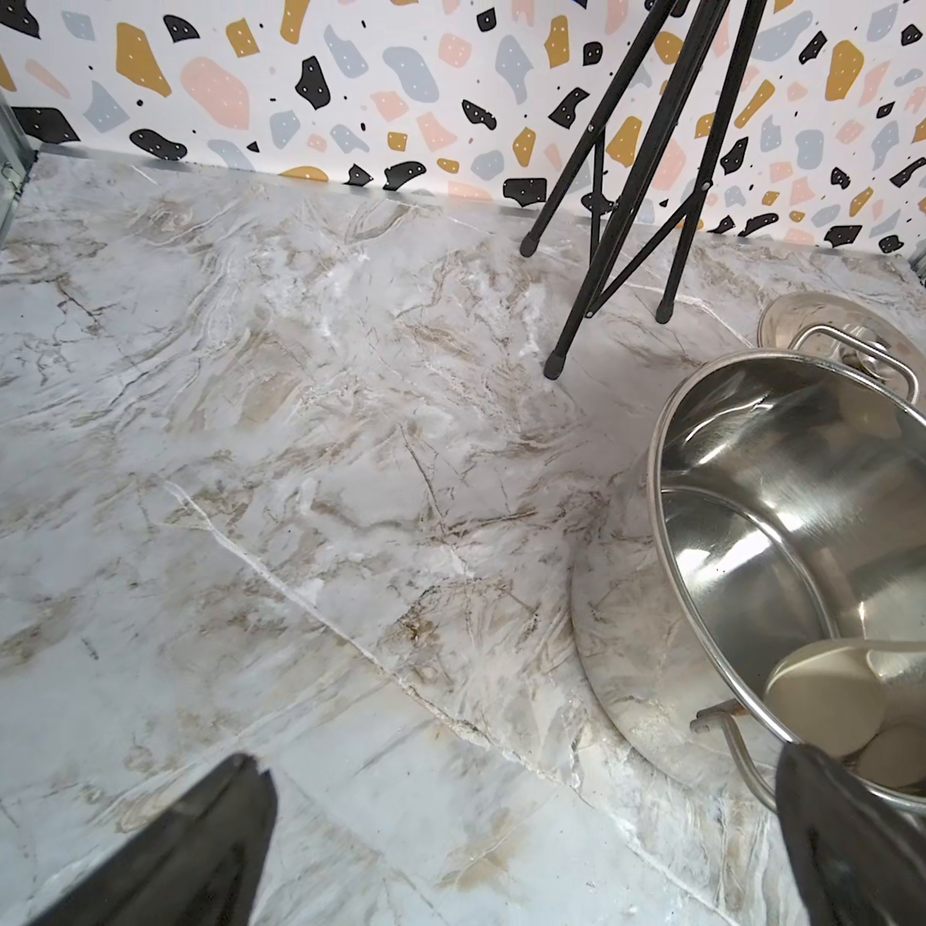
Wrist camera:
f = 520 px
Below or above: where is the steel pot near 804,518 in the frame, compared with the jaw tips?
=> The steel pot near 804,518 appears above the jaw tips in the frame.
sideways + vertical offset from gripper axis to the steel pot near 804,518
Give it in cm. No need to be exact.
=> Move 25 cm right and 15 cm down.
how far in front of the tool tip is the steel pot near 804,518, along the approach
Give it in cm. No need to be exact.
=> Around 33 cm to go.
